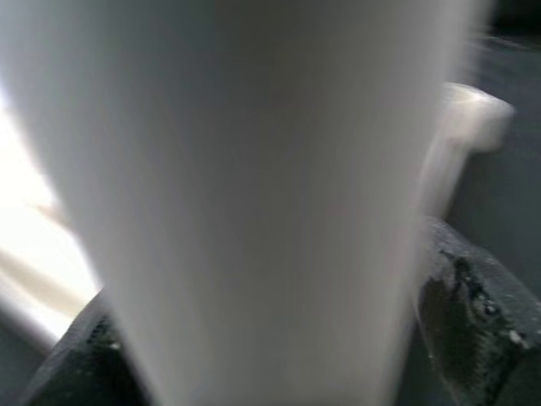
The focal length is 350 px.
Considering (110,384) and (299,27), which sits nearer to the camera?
(299,27)

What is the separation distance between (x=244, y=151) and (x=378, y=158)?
0.02 metres

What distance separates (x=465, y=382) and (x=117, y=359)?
0.07m

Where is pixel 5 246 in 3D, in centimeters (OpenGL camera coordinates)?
(-13.3, -2.2, -17.5)

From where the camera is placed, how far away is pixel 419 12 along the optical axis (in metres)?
0.04

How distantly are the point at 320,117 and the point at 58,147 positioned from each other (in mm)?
35

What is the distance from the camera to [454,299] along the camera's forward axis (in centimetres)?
6.9

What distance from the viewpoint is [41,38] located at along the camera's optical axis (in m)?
0.04

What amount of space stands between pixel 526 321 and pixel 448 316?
1.5 centimetres

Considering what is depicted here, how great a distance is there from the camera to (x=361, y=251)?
0.06 meters

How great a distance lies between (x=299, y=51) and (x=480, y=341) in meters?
0.06

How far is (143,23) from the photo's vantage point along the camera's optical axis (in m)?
0.04

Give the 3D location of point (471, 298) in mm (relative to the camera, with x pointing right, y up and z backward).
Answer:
(38, -18, -65)

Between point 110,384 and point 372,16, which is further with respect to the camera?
point 110,384

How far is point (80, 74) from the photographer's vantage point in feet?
0.12

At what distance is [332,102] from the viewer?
41mm

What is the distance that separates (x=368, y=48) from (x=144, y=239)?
0.132 feet

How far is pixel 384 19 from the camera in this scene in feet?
0.12

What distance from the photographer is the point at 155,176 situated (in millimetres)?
46

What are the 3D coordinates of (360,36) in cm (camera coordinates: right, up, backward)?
(1.0, 1.8, -3.8)
